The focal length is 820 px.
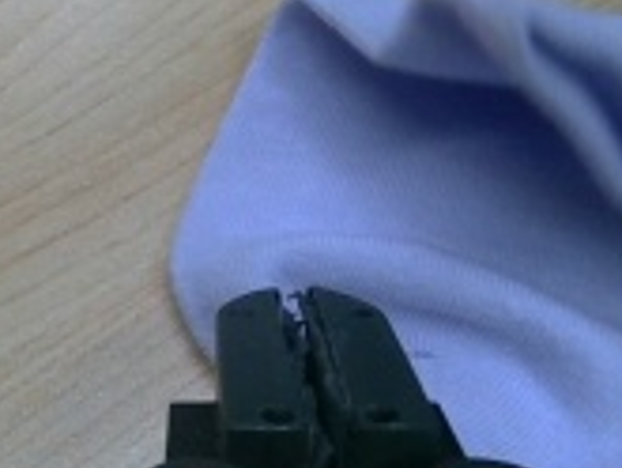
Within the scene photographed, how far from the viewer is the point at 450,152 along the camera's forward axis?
0.127 metres

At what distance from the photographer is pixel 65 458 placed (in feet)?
0.337

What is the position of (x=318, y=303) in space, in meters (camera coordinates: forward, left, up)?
(0.094, -0.001, -0.008)

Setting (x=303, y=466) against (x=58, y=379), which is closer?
(x=303, y=466)

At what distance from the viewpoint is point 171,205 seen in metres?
0.130

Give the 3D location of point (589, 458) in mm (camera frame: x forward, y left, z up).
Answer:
(99, -33, -27)

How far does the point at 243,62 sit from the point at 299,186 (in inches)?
1.60

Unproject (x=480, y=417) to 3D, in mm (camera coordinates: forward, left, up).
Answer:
(100, -20, -22)

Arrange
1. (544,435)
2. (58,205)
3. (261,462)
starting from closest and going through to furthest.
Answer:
(261,462) < (544,435) < (58,205)

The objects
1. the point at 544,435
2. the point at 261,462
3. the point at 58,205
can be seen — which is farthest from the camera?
the point at 58,205

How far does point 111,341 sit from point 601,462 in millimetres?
65

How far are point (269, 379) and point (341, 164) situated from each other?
0.051m

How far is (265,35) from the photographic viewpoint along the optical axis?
151 millimetres

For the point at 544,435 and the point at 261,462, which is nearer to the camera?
the point at 261,462

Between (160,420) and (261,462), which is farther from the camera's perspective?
(160,420)

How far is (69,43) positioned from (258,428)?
0.323ft

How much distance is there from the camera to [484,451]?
0.097 m

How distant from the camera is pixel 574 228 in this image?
12.3cm

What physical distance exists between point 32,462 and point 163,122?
0.206 ft

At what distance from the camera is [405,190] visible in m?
0.121

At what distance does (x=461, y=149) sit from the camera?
5.00 inches

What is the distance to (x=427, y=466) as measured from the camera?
0.073 meters

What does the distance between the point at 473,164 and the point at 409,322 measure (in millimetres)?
32
